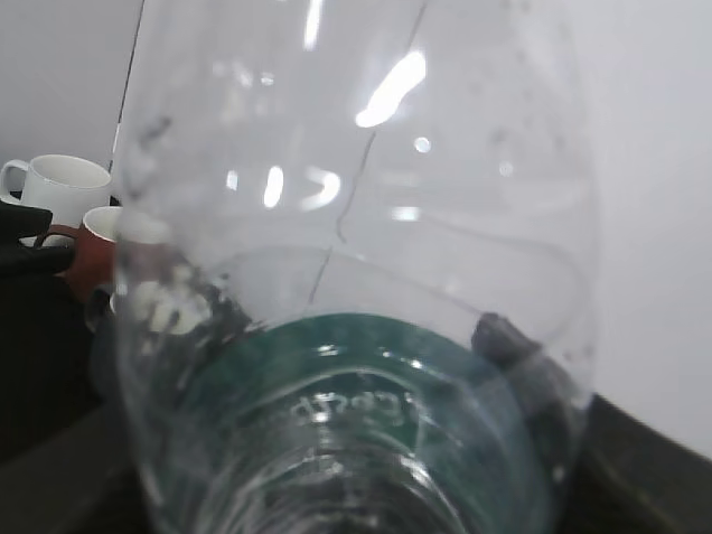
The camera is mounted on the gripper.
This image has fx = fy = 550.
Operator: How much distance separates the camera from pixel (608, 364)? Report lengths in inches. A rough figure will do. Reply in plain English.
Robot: Pixel (608, 364) has a depth from the camera of 16 inches.
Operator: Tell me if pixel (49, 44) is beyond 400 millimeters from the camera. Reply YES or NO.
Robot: YES.
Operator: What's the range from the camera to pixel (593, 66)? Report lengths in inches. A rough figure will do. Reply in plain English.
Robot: Pixel (593, 66) is at a depth of 15 inches.
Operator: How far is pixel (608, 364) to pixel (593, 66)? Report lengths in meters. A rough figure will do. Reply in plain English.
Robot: The estimated distance from pixel (593, 66) to pixel (608, 364) is 0.22 meters.
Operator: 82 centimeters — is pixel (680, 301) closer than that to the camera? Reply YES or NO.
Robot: YES.
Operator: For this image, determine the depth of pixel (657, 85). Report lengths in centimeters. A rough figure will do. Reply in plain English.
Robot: Seen from the camera, pixel (657, 85) lies at a depth of 37 centimeters.
